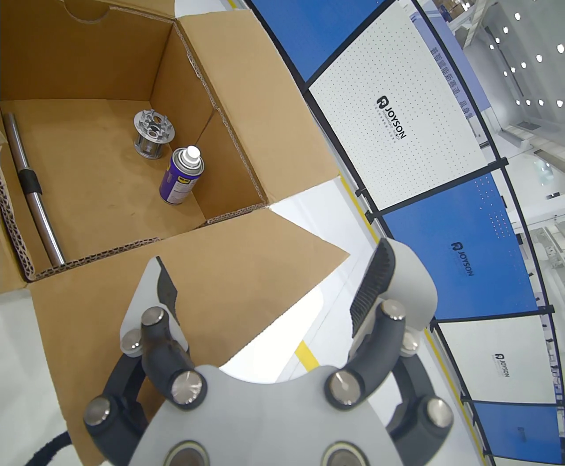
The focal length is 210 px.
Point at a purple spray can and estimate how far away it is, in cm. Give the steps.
Position in the image: (180, 175)
Edge pixels: (167, 169), (197, 181)
Size in pixels = sqrt((197 - 167)^2 + (181 - 169)^2) = 32 px
Real size: about 4.3 cm
Depth = focal length * real size / size in pixels = 210 * 4.3 / 32 = 28.2 cm
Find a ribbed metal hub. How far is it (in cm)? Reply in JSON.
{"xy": [152, 131], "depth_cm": 31.7}
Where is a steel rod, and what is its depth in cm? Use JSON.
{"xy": [35, 199], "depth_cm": 24.1}
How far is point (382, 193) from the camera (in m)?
2.197
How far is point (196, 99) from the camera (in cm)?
30.2
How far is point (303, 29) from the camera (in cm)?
186.8
